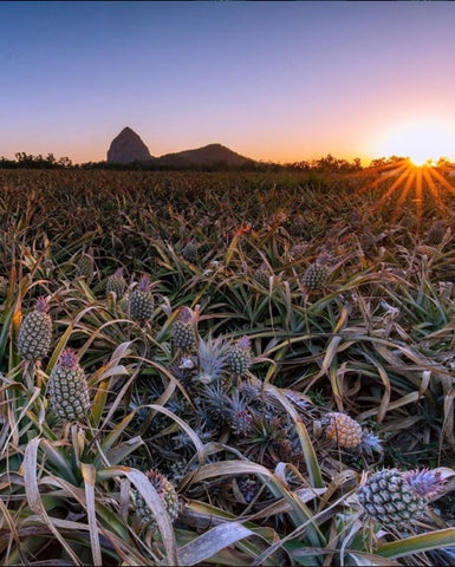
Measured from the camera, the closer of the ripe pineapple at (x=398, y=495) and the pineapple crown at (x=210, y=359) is the ripe pineapple.
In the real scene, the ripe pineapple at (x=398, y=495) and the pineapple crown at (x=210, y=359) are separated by 0.75 metres, point to point.
